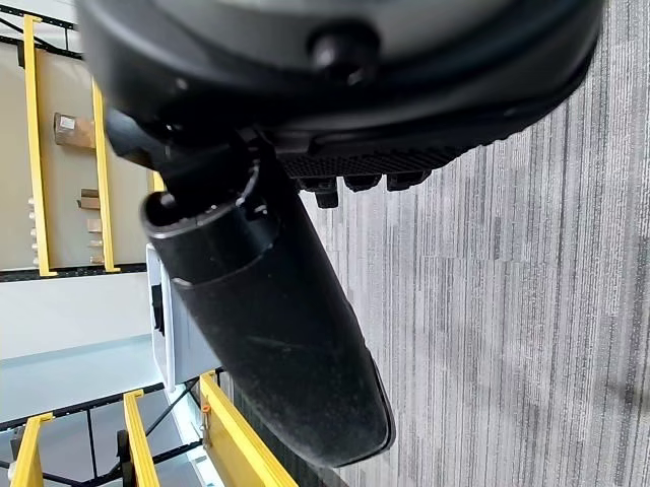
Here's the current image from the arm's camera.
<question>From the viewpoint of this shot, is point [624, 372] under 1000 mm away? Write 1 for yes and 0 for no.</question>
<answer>1</answer>
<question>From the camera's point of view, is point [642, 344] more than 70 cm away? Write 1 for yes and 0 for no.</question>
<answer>0</answer>
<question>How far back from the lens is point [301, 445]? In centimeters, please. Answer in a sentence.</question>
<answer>The estimated depth of point [301, 445] from the camera is 8.4 cm.</answer>
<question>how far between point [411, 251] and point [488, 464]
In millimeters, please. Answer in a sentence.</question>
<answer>From point [411, 251] to point [488, 464] it is 479 mm.</answer>
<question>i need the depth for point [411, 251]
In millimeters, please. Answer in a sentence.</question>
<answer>Looking through the camera, point [411, 251] is about 769 mm away.</answer>
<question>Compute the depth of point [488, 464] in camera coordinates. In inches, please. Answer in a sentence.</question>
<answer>The range from the camera to point [488, 464] is 24.7 in.</answer>
